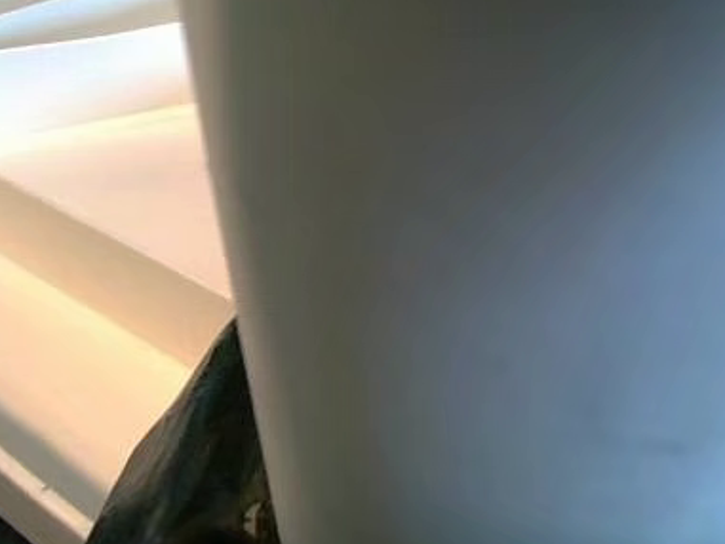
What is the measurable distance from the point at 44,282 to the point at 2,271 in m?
0.014

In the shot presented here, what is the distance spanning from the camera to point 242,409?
6.7cm

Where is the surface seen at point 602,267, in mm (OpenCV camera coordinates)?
(16, 0, 49)

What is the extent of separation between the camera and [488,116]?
47 millimetres

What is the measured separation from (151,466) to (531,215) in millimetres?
38

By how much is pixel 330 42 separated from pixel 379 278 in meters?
0.016

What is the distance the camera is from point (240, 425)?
6.6 centimetres

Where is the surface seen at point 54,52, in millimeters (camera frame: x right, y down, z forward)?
(-105, -76, 266)

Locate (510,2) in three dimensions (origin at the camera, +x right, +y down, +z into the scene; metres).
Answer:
(0.009, -0.016, 0.044)

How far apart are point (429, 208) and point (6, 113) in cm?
24.2

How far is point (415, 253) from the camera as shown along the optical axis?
0.052m

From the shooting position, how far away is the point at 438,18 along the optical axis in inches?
1.78

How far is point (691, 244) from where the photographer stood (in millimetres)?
49

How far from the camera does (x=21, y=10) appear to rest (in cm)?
28.8

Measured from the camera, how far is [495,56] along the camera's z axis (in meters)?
0.045

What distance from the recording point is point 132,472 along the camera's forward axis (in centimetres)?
6.8
